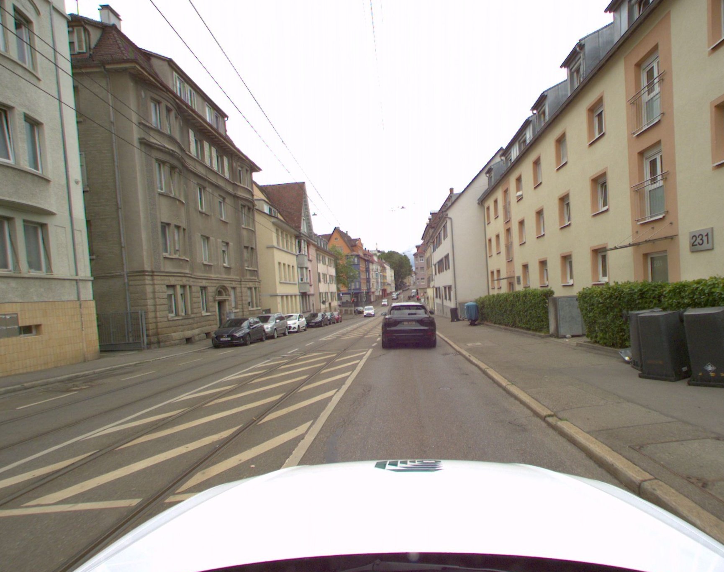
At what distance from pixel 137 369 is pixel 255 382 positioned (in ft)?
23.3

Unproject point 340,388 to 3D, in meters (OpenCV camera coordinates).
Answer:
(-0.36, 1.89, 7.59)

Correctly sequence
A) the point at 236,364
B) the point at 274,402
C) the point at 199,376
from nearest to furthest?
the point at 274,402, the point at 199,376, the point at 236,364

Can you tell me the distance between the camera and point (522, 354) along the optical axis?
9883 mm

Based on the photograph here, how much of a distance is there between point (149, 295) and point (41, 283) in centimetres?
636

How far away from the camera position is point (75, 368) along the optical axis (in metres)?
14.4

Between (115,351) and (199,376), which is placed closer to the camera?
(199,376)

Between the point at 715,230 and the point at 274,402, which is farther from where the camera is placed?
the point at 715,230

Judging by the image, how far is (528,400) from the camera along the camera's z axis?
5.56m

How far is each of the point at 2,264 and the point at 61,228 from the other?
229 centimetres

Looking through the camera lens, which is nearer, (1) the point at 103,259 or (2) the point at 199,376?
(2) the point at 199,376

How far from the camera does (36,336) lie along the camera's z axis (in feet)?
47.1

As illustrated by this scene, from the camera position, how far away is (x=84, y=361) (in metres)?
16.0

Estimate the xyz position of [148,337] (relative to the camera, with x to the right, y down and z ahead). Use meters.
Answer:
(-10.25, 2.50, 20.89)

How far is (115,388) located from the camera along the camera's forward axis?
10161 mm

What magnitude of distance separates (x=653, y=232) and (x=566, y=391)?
27.3 feet

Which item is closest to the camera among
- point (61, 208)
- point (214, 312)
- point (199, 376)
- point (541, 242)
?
point (199, 376)

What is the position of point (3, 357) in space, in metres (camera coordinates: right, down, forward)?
(-10.44, 2.10, 13.01)

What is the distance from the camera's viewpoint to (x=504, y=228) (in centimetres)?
2767

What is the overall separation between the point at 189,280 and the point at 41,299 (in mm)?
9740

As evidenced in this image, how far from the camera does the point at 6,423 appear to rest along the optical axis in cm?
726

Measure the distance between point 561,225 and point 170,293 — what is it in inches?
784

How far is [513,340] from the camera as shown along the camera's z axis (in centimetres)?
1321
